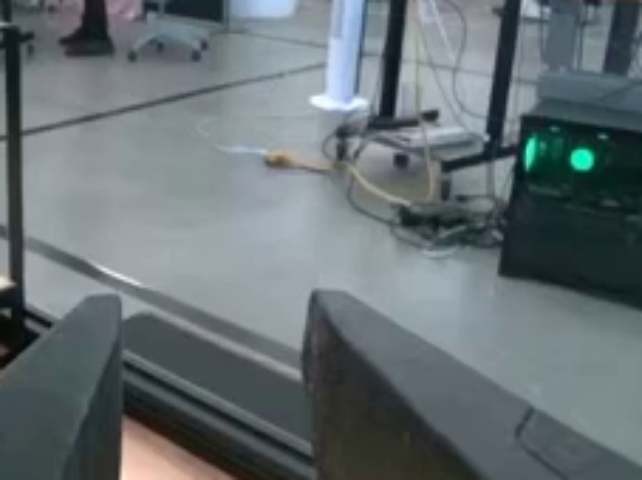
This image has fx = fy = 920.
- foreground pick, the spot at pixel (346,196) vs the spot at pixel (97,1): The spot at pixel (346,196).
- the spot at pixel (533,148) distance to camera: 9 feet.
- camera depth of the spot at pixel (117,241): 9 feet.
